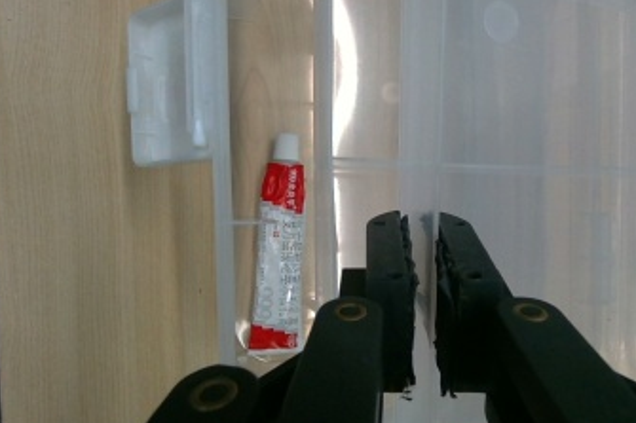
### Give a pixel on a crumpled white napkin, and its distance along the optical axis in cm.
I'd need a view that shows the crumpled white napkin, and this one doesn't.

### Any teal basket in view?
no

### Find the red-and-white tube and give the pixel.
(278, 253)

